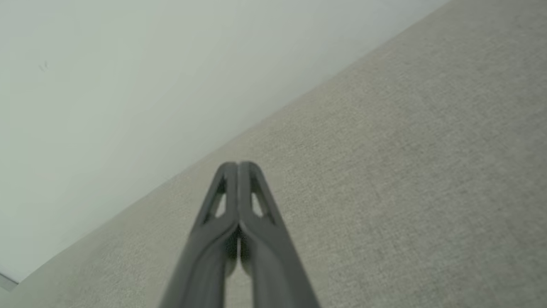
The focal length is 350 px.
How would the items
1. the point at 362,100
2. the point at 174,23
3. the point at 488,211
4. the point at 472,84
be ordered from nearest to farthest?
the point at 488,211
the point at 472,84
the point at 362,100
the point at 174,23

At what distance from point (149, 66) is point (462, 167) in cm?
54.2

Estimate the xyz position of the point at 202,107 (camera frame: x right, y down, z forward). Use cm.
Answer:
(-13.9, -9.0, 66.3)

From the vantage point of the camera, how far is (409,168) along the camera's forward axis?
0.253 meters

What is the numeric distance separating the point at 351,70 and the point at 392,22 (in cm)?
23.5

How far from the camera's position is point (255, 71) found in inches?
24.87

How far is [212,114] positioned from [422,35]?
40.2 cm

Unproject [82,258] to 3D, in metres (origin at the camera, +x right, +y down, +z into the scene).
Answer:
(-0.284, 0.156, 0.486)

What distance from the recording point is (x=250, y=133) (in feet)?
1.521

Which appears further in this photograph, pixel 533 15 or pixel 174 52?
pixel 174 52

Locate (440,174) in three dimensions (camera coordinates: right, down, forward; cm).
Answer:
(10.6, 1.3, 23.5)

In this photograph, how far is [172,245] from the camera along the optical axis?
354 millimetres

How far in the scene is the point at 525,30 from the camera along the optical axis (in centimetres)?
29.1

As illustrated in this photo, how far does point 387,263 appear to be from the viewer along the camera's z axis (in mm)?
210

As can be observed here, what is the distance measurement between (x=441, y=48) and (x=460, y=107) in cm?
10.2

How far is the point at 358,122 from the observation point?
328mm

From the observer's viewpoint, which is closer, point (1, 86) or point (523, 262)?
point (523, 262)

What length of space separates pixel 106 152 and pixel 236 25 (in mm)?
383

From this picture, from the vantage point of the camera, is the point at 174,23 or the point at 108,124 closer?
the point at 174,23

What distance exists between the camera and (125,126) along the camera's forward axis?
2.220ft

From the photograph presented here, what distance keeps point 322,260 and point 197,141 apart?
1.682 feet

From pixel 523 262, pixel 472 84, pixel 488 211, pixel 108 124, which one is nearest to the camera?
pixel 523 262

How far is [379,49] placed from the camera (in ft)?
1.415
